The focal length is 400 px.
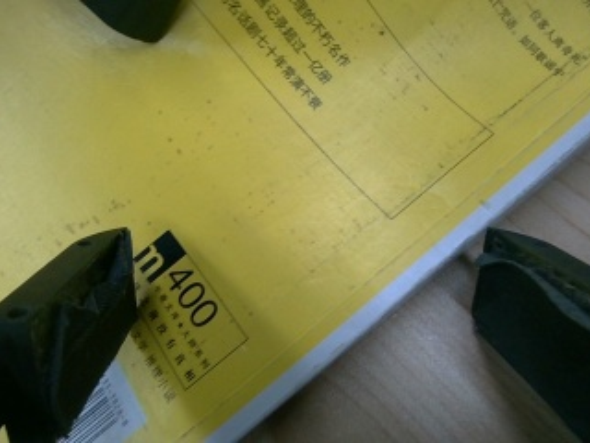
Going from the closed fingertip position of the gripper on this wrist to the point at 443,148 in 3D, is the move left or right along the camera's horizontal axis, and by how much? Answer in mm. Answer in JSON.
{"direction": "right", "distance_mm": 35}

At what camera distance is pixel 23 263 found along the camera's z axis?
0.10m

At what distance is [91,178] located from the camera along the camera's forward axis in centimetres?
9.8

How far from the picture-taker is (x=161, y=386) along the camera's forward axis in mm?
92

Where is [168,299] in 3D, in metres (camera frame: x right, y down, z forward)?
(-0.031, 0.019, 0.095)

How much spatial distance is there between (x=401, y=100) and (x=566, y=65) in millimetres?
41

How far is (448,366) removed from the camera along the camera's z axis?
9.6cm

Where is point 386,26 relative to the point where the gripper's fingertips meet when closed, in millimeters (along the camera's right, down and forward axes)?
(25, -65, 4)

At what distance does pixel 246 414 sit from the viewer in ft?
0.28

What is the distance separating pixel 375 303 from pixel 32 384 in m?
0.07

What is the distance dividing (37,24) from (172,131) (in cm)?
6.8

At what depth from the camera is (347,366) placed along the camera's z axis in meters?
0.10

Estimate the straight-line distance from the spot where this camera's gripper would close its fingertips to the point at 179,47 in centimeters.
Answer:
6.9

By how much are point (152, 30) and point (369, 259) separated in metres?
0.09

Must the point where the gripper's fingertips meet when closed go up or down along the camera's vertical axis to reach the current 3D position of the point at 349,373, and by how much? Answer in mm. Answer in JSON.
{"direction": "down", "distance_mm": 29}

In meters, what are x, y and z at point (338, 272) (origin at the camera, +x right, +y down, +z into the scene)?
(0.010, 0.012, 0.094)

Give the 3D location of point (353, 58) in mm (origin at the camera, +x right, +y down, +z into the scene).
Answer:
(16, -46, 113)

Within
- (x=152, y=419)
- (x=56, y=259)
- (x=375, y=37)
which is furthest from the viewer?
(x=375, y=37)

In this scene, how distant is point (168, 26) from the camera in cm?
12.0

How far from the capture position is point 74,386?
0.06 m

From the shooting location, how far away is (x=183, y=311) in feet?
0.31

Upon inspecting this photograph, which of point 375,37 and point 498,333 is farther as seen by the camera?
point 375,37

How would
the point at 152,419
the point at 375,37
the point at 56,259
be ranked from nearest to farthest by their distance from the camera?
the point at 56,259
the point at 152,419
the point at 375,37

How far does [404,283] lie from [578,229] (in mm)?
49

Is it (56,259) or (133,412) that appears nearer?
(56,259)

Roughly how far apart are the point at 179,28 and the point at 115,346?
9.1 cm
